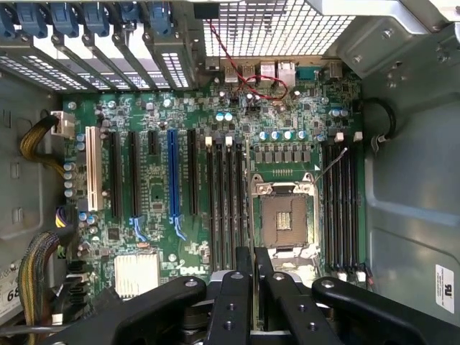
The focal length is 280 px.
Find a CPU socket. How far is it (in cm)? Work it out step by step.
Location: (282, 219)
Opposite edges: (260, 230), (319, 228)
Span in pixels = √((319 - 260)² + (230 - 228)²) = 59 px
True span ≈ 6.5 cm
Distance from the camera = focal length × true span / span in pixels = 280 × 6.5 / 59 = 30.8 cm
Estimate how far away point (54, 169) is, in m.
0.289
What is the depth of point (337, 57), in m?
0.274
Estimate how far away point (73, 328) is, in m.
0.076
